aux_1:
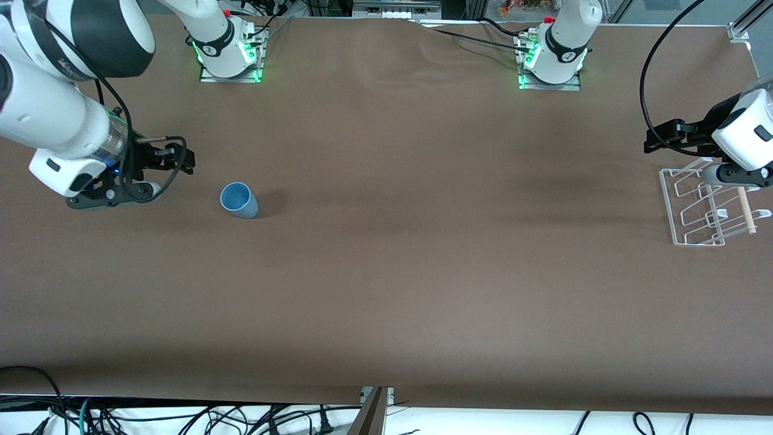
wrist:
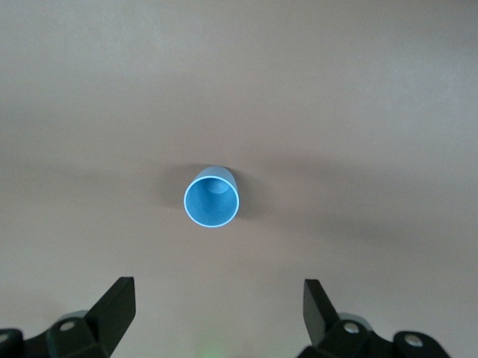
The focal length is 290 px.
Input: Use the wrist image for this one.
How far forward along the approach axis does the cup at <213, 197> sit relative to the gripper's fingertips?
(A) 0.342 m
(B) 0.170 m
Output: (A) 0.342 m
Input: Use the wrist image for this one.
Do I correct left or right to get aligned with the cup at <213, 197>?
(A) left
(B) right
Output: (A) left
